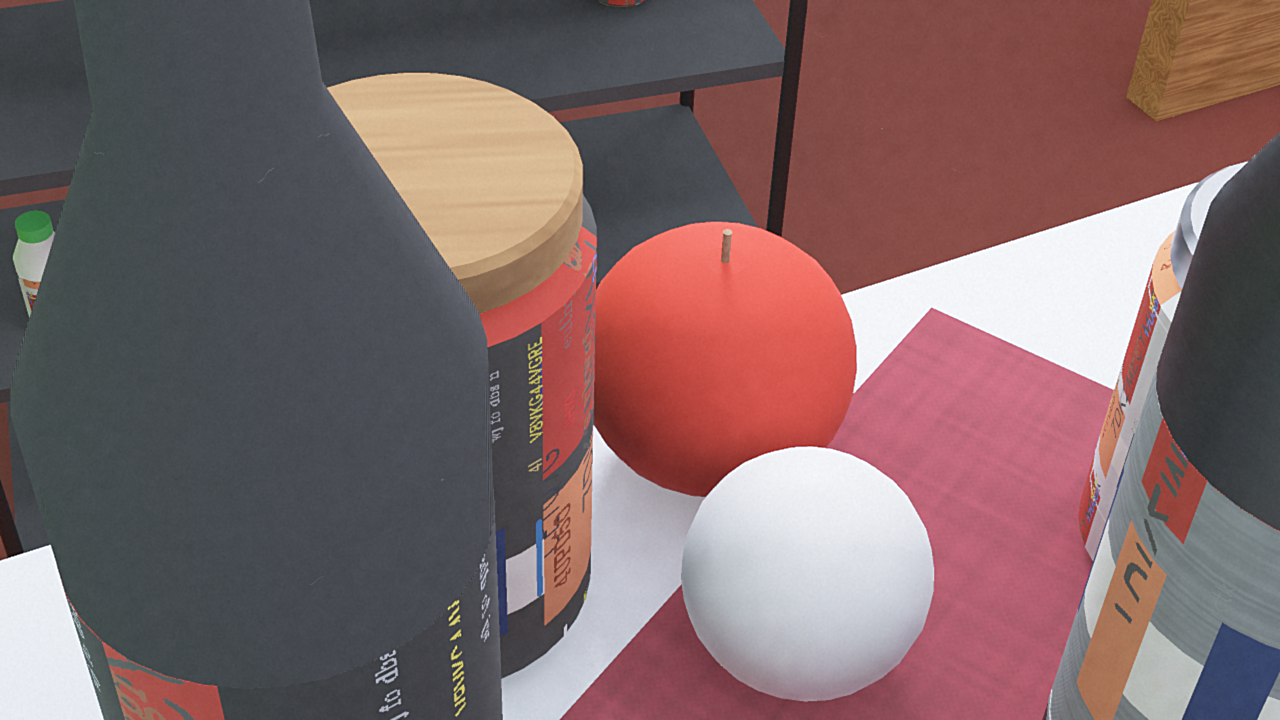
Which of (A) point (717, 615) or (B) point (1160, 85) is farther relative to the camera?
(B) point (1160, 85)

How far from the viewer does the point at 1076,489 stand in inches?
20.44

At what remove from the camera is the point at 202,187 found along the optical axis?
9.21 inches

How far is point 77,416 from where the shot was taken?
251 mm

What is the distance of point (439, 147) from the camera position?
0.392 meters

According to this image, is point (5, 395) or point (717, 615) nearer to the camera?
point (717, 615)

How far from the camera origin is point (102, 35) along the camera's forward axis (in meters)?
0.223

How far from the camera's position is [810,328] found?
471 mm

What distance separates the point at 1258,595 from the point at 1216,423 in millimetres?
35

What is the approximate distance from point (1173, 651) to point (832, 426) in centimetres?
15.7

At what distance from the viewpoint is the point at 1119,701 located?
364mm

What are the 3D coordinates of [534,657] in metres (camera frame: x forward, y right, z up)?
(0.458, -0.028, -0.079)

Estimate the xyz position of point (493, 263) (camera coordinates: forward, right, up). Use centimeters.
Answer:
(36.5, -3.1, 2.0)

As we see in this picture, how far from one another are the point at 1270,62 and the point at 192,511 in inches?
91.26

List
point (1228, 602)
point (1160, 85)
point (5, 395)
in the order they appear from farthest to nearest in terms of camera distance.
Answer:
point (1160, 85)
point (5, 395)
point (1228, 602)

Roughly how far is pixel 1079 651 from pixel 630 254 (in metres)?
0.178

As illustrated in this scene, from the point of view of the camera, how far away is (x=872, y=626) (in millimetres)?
421

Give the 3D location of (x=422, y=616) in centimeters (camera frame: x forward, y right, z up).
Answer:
(28.3, -3.6, -4.2)

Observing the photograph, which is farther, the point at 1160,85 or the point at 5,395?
the point at 1160,85

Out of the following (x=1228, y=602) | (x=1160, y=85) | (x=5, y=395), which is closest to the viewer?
(x=1228, y=602)

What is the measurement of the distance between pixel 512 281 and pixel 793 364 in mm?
119

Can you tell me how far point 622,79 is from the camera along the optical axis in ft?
4.999

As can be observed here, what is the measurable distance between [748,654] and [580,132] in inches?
57.23
